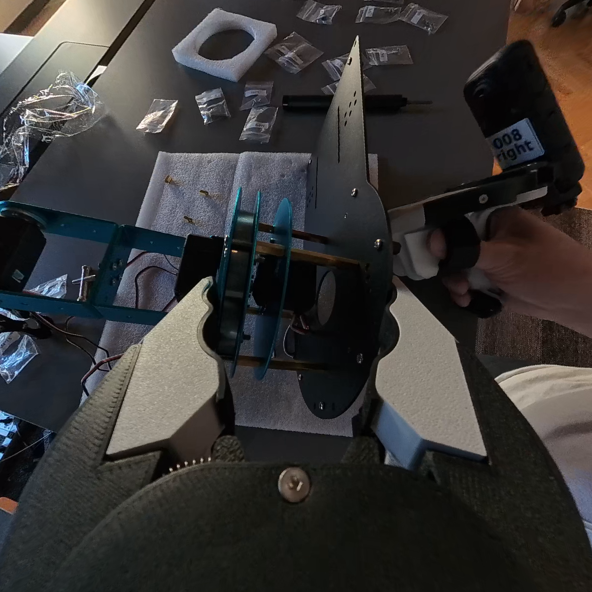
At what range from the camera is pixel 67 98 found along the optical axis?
0.409 meters

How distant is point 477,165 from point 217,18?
455 millimetres

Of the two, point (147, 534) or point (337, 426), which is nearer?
point (147, 534)

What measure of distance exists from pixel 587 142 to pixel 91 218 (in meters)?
2.418

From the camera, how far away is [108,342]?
0.277 meters

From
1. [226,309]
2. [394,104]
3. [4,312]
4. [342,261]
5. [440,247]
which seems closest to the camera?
[226,309]

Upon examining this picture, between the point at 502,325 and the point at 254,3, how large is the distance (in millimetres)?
1457

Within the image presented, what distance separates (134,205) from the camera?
0.335 metres

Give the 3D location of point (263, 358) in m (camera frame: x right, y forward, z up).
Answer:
(-0.016, 0.137, -0.032)

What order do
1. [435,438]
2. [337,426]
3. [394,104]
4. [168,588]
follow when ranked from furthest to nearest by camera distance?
[394,104], [337,426], [435,438], [168,588]

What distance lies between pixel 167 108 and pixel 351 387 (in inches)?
17.88

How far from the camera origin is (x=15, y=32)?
7.773 feet

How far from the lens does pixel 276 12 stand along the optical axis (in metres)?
0.439

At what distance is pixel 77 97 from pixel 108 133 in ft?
0.329

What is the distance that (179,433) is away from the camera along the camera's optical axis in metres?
0.063

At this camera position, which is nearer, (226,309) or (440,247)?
(226,309)

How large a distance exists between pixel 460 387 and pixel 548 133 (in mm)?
230

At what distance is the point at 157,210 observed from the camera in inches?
12.84

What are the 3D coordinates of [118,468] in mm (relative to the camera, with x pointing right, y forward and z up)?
(-38, 57, -37)

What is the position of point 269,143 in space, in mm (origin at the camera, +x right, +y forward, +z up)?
(-33, 348, 197)

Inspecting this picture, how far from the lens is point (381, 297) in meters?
0.119

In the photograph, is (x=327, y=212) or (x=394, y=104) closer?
(x=327, y=212)

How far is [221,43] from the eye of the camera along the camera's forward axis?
42.6 cm
